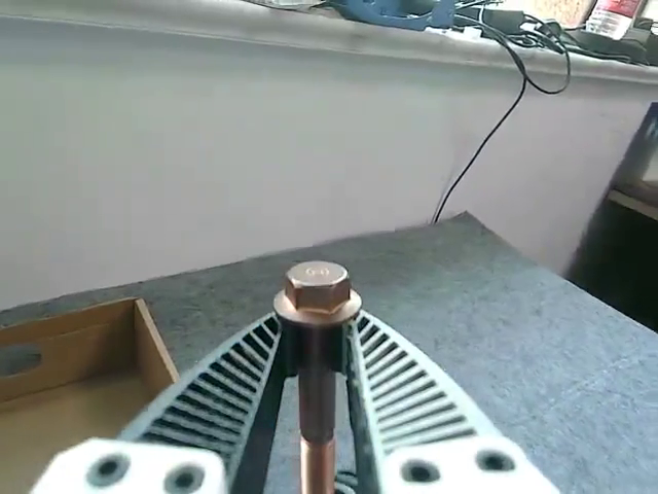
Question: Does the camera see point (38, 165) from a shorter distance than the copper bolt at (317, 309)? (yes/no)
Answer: No.

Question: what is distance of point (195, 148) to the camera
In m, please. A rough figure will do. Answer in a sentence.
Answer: In this image, the depth of point (195, 148) is roughly 0.42m.

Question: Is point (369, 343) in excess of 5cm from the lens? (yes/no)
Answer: Yes.

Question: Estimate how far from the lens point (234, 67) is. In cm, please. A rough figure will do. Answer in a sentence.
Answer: From where the picture was taken, point (234, 67) is about 40cm away.

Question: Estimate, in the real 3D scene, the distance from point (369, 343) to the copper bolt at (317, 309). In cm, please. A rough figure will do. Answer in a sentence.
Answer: Point (369, 343) and the copper bolt at (317, 309) sit about 2cm from each other.

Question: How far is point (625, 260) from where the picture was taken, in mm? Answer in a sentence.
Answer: From the lens, point (625, 260) is about 1189mm away.

